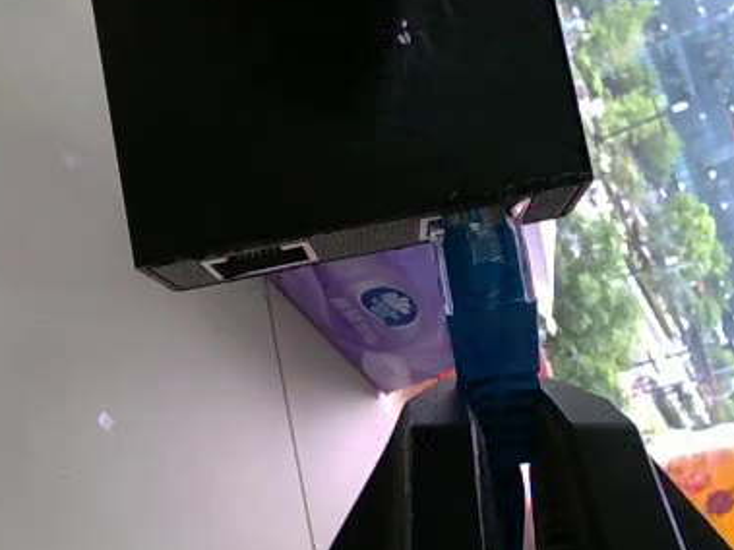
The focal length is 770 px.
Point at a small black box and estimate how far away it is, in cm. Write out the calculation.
Pixel: (312, 105)
Edges: (111, 109), (557, 21)
Apparent size = sqrt((557 - 111)^2 + (109 - 21)^2) = 455 px
Actual size: about 5.6 cm
Distance from the camera = focal length * actual size / apparent size = 770 * 5.6 / 455 = 9.5 cm
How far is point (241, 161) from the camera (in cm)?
9.2
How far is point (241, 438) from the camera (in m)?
0.35
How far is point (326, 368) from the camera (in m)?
0.43
